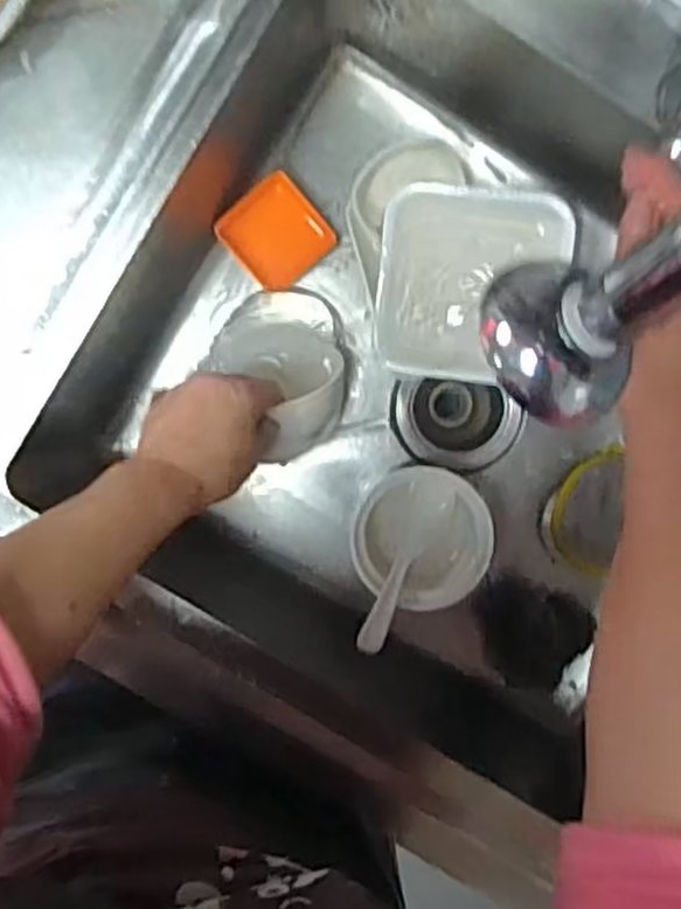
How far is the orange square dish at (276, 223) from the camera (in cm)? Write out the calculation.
Opposite edges: (241, 196), (309, 272)
True size ~ 8.5 cm
Size in pixels = sqrt((309 - 241)**2 + (272 - 196)**2) = 102 px
Focal length ~ 840 px
Distance from the camera = focal length * true size / size in pixels = 840 * 8.5 / 102 = 70.0 cm
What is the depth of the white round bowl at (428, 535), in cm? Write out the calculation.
Opposite edges: (419, 465), (419, 612)
True size ~ 12.5 cm
Size in pixels = 612 - 465 = 147 px
Distance from the camera = focal length * true size / size in pixels = 840 * 12.5 / 147 = 71.4 cm
